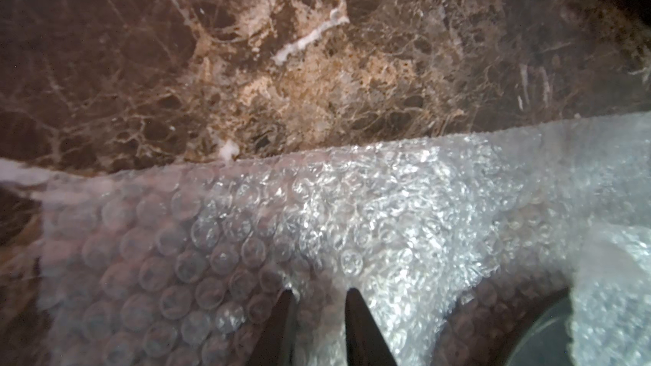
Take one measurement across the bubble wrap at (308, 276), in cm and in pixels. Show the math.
Real span ≈ 24.2 cm
Endpoints: (41, 306), (581, 247)
Span in the image = √((581 − 41)² + (306 − 247)²) = 543 px
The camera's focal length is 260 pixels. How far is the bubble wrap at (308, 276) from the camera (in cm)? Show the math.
Distance from the camera = focal length × real span ÷ span in the image = 260 × 24.2 ÷ 543 = 11.6 cm
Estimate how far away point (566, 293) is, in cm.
13.5
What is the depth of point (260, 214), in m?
0.10
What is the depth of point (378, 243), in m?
0.11
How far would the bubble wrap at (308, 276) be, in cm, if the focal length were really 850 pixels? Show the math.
Distance from the camera = focal length × real span ÷ span in the image = 850 × 24.2 ÷ 543 = 37.9 cm
